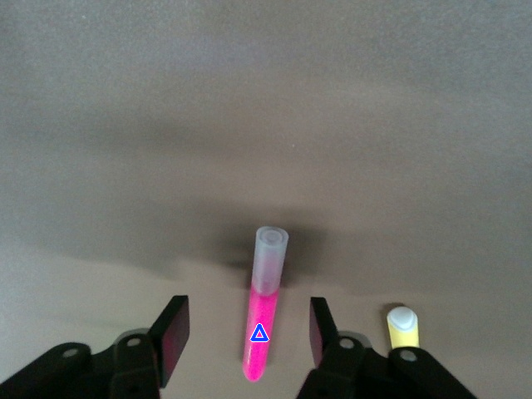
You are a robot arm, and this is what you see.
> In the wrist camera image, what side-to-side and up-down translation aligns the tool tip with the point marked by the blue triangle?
Right by 5 mm / down by 18 mm.
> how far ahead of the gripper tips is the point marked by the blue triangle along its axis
Around 27 mm.
